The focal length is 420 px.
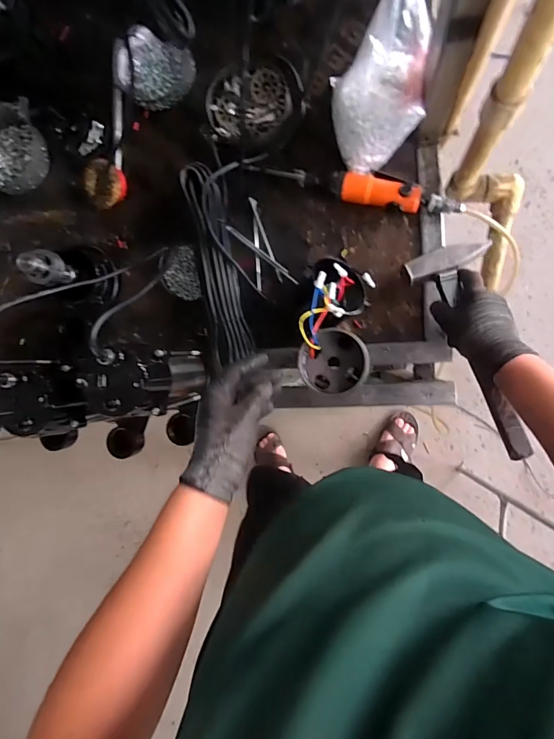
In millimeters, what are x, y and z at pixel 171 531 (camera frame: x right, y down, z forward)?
(-104, 160, 411)

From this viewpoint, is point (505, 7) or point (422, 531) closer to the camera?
point (422, 531)

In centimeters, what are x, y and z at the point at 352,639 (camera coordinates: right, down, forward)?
(4.9, 17.6, 27.1)

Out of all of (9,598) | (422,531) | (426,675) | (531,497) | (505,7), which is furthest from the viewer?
(9,598)

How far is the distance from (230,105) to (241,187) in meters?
0.138

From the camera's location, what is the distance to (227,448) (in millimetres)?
425

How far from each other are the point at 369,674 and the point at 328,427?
1.251 m

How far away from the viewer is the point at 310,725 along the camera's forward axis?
0.229 meters

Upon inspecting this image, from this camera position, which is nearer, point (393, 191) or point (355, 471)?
point (355, 471)

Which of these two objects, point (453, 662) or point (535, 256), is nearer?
point (453, 662)

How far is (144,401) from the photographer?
0.504 meters

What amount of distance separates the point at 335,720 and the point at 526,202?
1585mm

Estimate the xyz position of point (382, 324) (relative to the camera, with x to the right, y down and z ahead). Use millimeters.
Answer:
(170, -73, 674)

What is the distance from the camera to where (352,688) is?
0.242 metres

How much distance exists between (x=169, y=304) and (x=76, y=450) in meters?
1.299

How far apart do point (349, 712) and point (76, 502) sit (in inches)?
70.74

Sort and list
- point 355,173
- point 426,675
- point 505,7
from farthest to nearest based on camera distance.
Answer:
point 355,173 → point 505,7 → point 426,675

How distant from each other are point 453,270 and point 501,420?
0.219 metres

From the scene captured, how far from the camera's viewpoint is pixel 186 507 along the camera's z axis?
42.2 cm

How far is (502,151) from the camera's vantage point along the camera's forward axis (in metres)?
1.344

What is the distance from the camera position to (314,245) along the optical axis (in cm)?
68.5

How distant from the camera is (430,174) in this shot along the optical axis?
25.65 inches

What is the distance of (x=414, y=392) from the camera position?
0.651 m
